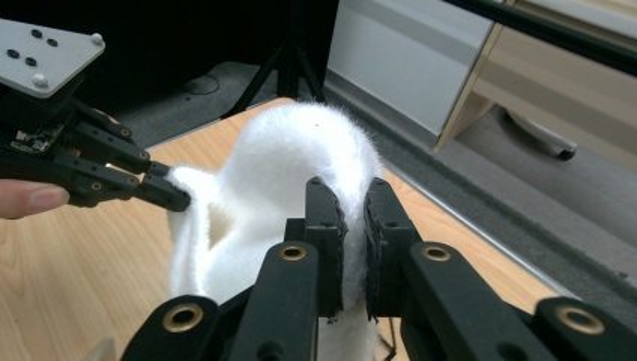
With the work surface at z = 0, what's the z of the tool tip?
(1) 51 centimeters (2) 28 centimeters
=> (2)
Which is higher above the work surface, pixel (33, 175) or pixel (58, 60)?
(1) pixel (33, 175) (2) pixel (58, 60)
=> (2)
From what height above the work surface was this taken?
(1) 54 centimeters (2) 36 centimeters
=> (2)
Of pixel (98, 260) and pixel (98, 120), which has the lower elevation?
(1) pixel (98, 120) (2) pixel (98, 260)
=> (2)
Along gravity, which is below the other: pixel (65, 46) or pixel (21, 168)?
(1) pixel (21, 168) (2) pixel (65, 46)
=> (1)
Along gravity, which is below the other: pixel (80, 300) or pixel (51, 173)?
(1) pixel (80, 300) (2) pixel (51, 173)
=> (1)
